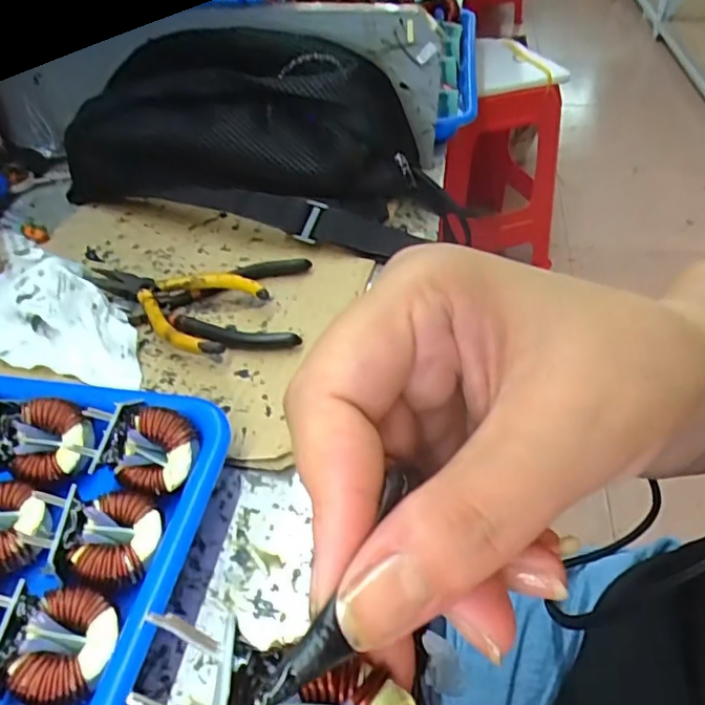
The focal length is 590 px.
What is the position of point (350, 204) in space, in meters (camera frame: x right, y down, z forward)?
(-0.001, -0.119, 0.472)

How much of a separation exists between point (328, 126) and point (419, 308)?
1.121 feet

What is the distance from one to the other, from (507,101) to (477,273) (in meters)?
1.136

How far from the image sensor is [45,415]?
285mm

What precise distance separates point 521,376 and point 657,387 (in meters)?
0.029

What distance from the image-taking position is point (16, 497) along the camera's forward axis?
10.51 inches

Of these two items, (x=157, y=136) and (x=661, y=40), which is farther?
(x=661, y=40)

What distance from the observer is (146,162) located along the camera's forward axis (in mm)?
471

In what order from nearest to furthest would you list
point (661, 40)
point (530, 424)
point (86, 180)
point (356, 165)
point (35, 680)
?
point (530, 424), point (35, 680), point (356, 165), point (86, 180), point (661, 40)

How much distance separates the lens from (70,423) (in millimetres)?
287

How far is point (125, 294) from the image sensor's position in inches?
15.11

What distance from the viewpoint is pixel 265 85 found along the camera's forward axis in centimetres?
43.5

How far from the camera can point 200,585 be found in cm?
25.8

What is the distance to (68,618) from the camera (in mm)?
226

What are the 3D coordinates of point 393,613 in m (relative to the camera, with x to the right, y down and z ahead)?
(0.007, 0.046, 0.104)

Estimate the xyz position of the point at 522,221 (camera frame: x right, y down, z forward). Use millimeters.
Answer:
(411, -315, 1420)

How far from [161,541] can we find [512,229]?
51.68 inches

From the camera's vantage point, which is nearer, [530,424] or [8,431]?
[530,424]

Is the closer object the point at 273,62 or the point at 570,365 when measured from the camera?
the point at 570,365

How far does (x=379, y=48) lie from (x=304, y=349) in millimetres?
263

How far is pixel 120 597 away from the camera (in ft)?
0.787

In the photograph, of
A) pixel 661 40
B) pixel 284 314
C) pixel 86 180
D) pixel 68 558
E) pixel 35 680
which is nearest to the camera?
pixel 35 680

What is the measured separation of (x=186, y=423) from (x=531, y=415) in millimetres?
207
